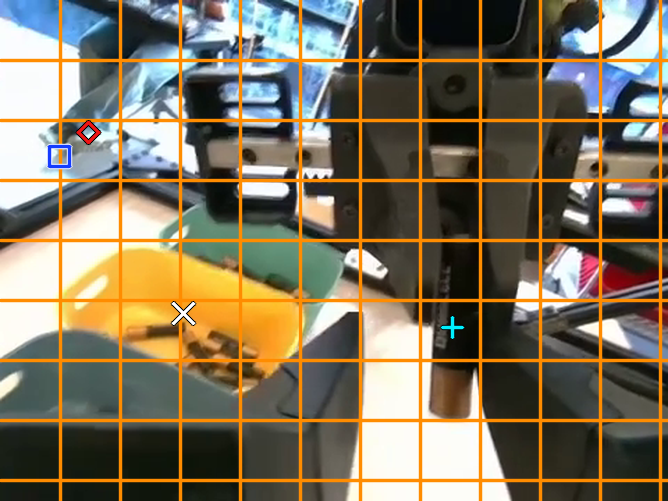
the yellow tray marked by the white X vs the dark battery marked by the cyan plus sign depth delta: 29.3 centimeters
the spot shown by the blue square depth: 215.3 centimeters
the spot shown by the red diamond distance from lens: 227.7 centimeters
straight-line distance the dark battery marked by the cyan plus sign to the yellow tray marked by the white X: 33.2 centimeters
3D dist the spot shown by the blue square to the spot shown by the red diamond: 19.9 centimeters
